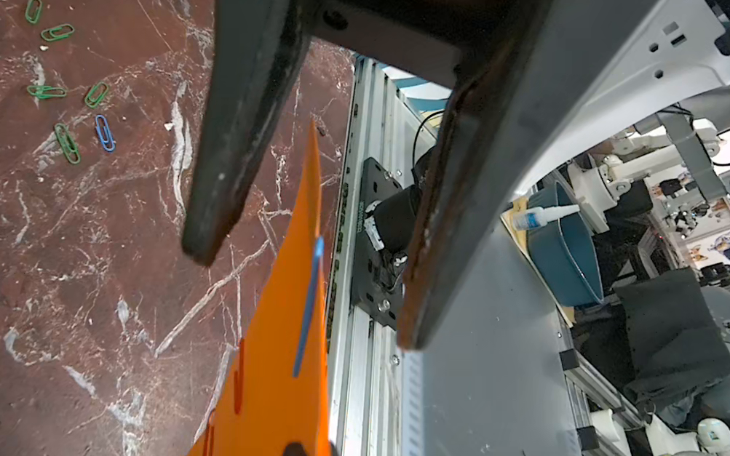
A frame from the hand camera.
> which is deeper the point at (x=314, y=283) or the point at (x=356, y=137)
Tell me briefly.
The point at (x=356, y=137) is further.
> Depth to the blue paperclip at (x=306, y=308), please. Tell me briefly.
Approximately 0.089 meters.
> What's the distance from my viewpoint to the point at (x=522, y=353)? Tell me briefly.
I'd say 0.759 meters.
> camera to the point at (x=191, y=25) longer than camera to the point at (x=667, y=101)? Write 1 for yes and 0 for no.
1
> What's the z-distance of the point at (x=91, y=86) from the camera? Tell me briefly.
Around 0.328 meters.
